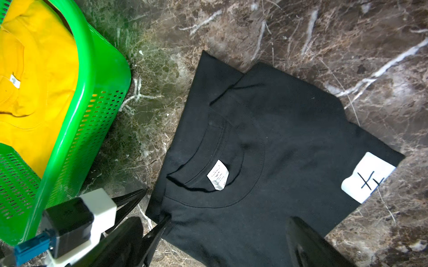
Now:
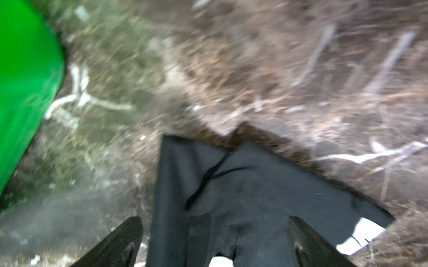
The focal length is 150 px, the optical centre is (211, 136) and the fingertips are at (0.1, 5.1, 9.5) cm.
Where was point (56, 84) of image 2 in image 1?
[127, 89]
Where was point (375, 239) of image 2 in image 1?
[382, 191]
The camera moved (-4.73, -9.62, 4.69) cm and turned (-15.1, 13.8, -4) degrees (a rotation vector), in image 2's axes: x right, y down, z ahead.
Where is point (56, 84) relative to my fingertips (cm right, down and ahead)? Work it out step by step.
Match in image 1: (127, 89)
Lens distortion: small
With the camera's turn undone = (127, 89) rotated by (15.1, -13.8, 4) degrees = (58, 14)
Shift in y = 14 - 84 = -70 px
Pixels from centre = 14 - 136 = -122 px
Depth = (focal length * move down - pixels from centre * move ahead) / shift = (150 * (-9.62) - (-122) * 4.69) / (-70) = (-1443 - (-572.18)) / (-70) = -870.82 / (-70) = 12.4 cm
Right of the camera: about -12.8 cm
Down from the camera: about -4.0 cm
From the fingertips = (right, down, depth) - fingertips = (-12.8, -4.0, 12.4) - (0.1, 5.1, 9.5) = (-12.9, -9.1, 2.9) cm
Would the fingertips close on that exact spot? no
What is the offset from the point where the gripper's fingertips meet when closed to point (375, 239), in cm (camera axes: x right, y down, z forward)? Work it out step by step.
Match in image 1: (382, 191)
Lens distortion: small
With the camera's turn undone = (382, 191) rotated by (15.1, -13.8, 4) degrees = (308, 151)
Shift in y = 151 - 239 = -88 px
Pixels from centre = 151 - 136 = 15 px
Depth = (focal length * move down - pixels from centre * move ahead) / shift = (150 * (-9.62) - 15 * 4.69) / (-88) = (-1443 - 70.35) / (-88) = -1513.35 / (-88) = 17.2 cm
Right of the camera: about 18.9 cm
Down from the camera: about 11.1 cm
From the fingertips = (right, down, depth) - fingertips = (18.9, 11.1, 17.2) - (0.1, 5.1, 9.5) = (18.8, 6.0, 7.7) cm
Would the fingertips close on that exact spot? no
